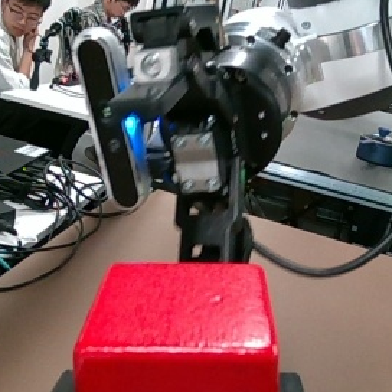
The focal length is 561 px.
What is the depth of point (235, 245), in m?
0.370
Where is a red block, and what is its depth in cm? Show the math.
Pixel: (176, 379)
Edges: (75, 385), (278, 385)
Span in pixels = 278 - 75 = 203 px
Real span ~ 4.8 cm
Distance from the camera = focal length * real span / span in pixels = 561 * 4.8 / 203 = 13.3 cm
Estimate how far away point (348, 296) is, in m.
1.058
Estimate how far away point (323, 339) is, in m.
0.884
